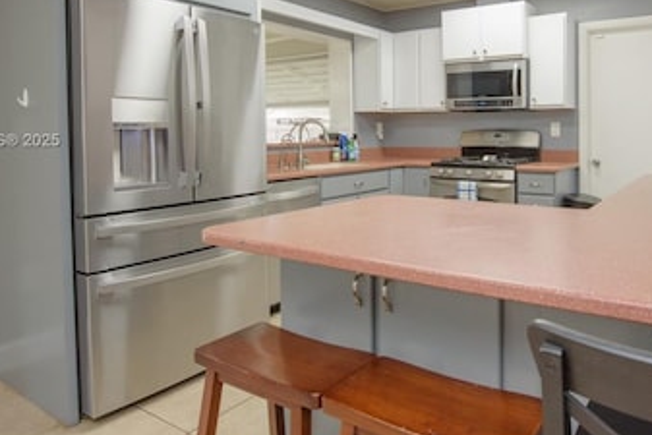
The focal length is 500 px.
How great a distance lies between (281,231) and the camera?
1.42 metres

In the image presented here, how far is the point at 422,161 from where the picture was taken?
467 centimetres

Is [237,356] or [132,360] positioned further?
[132,360]

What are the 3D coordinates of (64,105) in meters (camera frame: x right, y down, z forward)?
(-1.01, -0.47, 2.23)

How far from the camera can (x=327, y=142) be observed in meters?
4.71

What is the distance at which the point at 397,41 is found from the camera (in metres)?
4.78

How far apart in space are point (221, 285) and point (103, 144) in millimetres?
885

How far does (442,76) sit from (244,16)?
2.35 metres

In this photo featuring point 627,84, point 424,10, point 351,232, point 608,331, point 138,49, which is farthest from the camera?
point 424,10

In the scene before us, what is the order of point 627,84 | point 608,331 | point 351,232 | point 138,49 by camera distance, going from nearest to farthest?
point 608,331 → point 351,232 → point 138,49 → point 627,84

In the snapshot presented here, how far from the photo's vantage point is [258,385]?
135 cm

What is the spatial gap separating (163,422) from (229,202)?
0.97m

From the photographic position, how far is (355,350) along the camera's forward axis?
4.72 feet

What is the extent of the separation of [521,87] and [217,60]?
2.56 metres

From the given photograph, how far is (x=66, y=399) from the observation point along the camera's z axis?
2.44 m

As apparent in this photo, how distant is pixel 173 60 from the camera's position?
7.75ft

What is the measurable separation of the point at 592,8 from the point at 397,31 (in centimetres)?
196

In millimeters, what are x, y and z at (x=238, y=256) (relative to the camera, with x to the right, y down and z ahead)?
(-400, 171, 2731)

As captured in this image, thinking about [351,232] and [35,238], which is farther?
[35,238]

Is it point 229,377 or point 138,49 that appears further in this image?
point 138,49

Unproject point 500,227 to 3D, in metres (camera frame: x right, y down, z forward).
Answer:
(0.50, 0.03, 1.37)

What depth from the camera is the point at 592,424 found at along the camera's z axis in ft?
2.27

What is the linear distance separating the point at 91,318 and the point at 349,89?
129 inches
